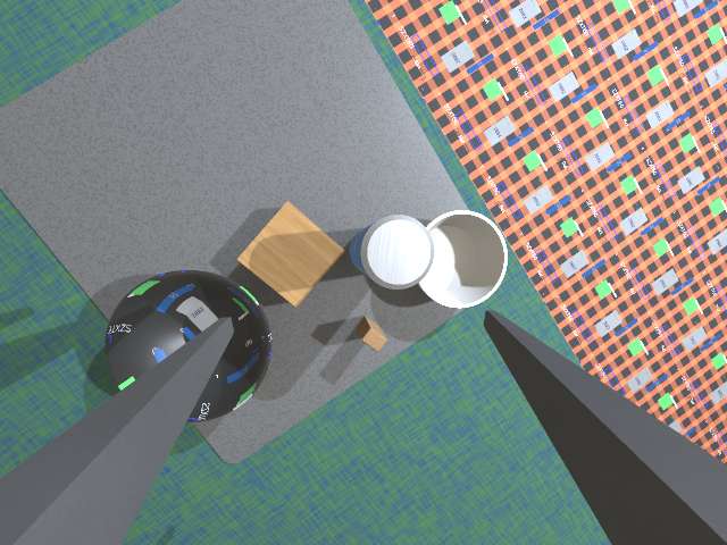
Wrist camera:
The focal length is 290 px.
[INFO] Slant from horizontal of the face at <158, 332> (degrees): 49
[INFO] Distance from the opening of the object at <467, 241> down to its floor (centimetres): 4.0
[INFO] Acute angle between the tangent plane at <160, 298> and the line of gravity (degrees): 34
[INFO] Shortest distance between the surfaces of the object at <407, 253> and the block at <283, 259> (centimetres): 0.6
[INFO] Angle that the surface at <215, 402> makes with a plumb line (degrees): 23
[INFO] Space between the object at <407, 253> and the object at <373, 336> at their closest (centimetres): 5.0
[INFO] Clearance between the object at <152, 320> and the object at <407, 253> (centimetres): 9.7
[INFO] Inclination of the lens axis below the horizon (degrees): 82
